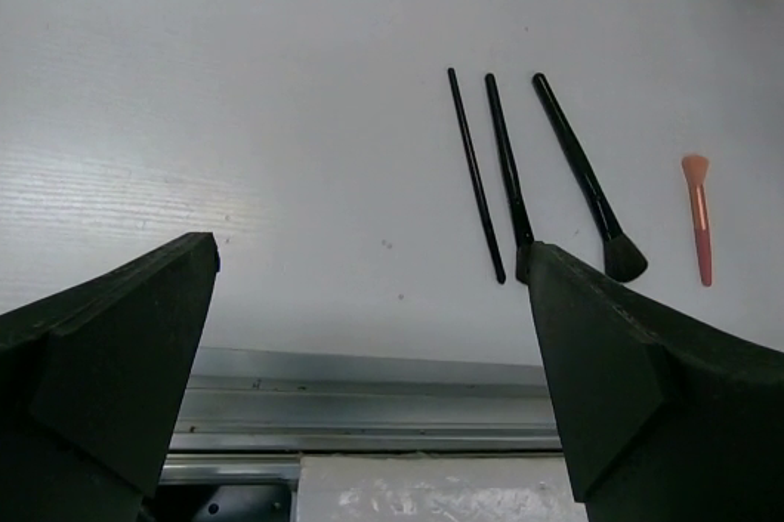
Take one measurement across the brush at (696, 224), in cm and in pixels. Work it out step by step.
True size: about 10.9 cm
Edge pixels: (694, 155), (699, 276)
Apparent size = sqrt((699 - 694)^2 + (276 - 155)^2) = 121 px
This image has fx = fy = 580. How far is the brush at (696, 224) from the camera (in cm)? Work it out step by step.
Depth = focal length * true size / apparent size = 580 * 10.9 / 121 = 52.2 cm
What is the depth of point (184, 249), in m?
0.130
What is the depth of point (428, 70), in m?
0.465
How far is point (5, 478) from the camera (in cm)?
7.2
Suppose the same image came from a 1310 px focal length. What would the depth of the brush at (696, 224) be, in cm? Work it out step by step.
Depth = focal length * true size / apparent size = 1310 * 10.9 / 121 = 118.0 cm
